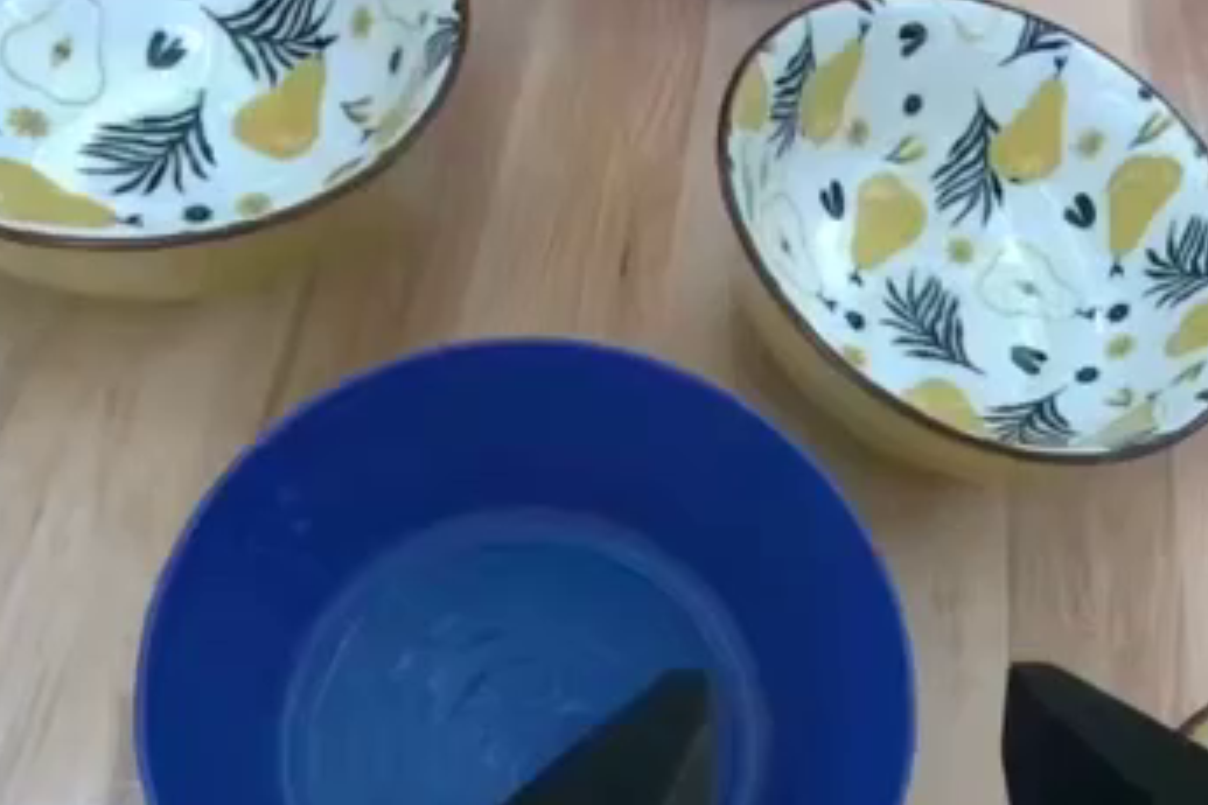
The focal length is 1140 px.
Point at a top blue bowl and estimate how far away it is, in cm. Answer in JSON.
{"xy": [523, 530], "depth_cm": 22.8}
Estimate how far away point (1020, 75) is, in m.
0.265
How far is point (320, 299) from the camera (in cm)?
24.5
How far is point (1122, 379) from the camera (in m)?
0.257
